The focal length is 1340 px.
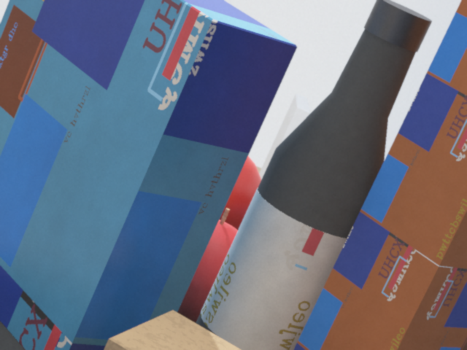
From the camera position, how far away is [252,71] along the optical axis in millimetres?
639

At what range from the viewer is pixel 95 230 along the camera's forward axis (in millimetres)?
650

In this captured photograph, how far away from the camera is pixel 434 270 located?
25.15 inches

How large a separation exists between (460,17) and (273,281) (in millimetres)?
162

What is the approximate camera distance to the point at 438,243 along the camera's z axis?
0.639m

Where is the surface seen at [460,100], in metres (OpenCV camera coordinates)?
(0.109, -0.035, 0.640)

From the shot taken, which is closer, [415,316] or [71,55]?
[415,316]

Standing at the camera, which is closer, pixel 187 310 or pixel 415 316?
pixel 415 316

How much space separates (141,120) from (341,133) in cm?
10.3

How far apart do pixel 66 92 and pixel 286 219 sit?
130mm

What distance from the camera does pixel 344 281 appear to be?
67.5cm

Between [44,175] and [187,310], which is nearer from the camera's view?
[44,175]

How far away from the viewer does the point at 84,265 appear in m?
0.653

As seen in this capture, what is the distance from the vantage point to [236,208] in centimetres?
94.1

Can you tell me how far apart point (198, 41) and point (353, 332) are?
16.7cm

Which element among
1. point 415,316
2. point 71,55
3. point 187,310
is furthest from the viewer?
point 187,310

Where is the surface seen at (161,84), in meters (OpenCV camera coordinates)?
(-0.034, -0.043, 0.630)

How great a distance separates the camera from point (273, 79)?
650 mm

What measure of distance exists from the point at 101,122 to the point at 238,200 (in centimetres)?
29.1

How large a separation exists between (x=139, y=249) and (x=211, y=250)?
5.46 inches

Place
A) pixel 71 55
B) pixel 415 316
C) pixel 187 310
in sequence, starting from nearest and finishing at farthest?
pixel 415 316
pixel 71 55
pixel 187 310

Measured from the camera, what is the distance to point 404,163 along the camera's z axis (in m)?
0.658

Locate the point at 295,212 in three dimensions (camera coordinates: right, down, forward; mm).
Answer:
(31, 19, 672)
